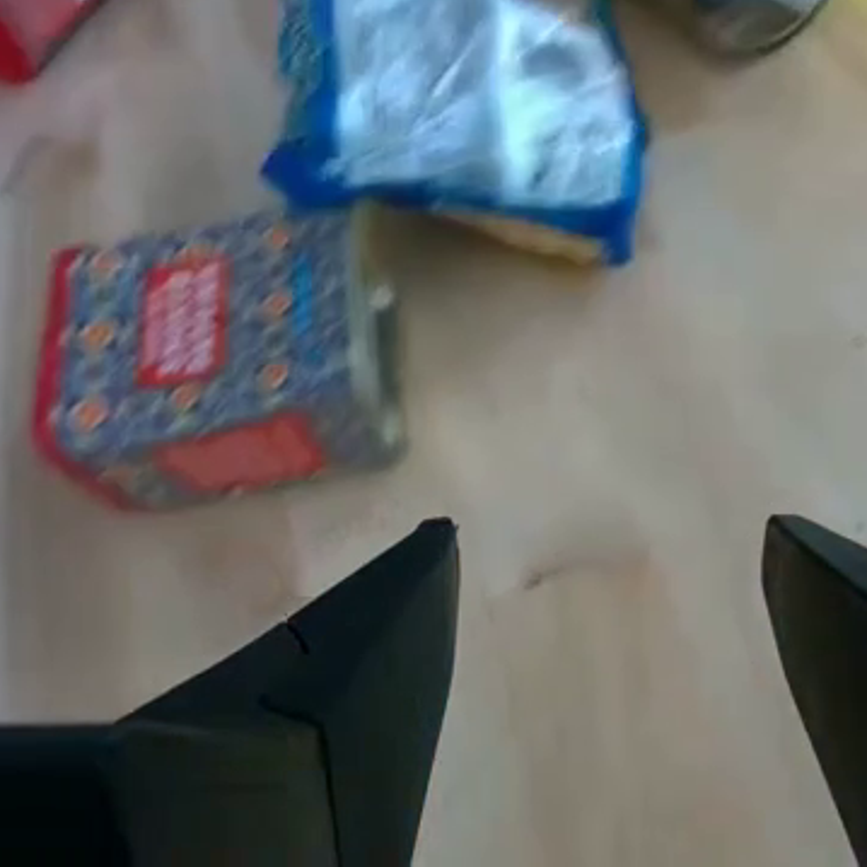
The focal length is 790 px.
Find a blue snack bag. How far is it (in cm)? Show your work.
Location: (464, 117)
Opposite edges: (293, 92), (645, 137)
Span in pixels = √((645 - 293)² + (137 - 92)²) = 355 px
Actual span ≈ 10.6 cm
Depth = focal length × actual span / span in pixels = 790 × 10.6 / 355 = 23.6 cm
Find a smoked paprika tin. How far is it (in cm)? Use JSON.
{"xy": [216, 370], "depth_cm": 18.8}
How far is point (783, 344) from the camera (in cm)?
23.1
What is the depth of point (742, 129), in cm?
27.8
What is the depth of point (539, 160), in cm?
23.6
